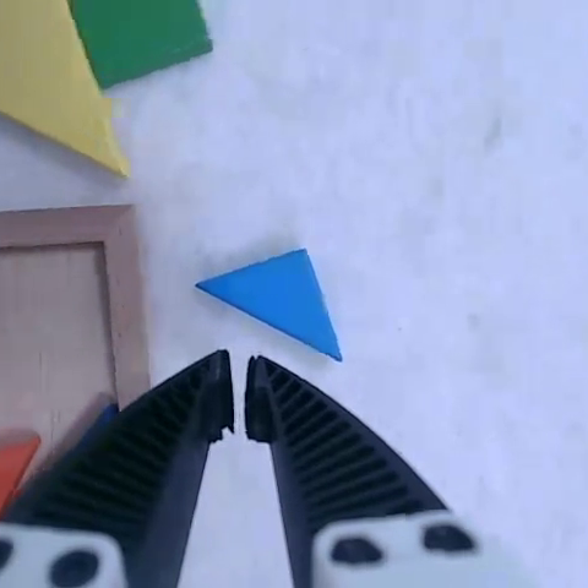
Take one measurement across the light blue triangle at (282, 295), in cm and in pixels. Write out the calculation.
Actual span ≈ 2.5 cm
Endpoints: (267, 325), (306, 250)
Apparent span = √((306 − 267)² + (325 − 250)²) = 85 px
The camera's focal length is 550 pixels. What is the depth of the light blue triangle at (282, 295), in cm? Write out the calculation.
Distance from the camera = focal length × actual span / apparent span = 550 × 2.5 / 85 = 16.2 cm
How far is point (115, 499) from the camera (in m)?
0.09
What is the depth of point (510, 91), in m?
0.17
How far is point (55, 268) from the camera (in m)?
0.17
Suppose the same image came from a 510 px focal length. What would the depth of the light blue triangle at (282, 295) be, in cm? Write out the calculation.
Distance from the camera = focal length × actual span / apparent span = 510 × 2.5 / 85 = 15.0 cm
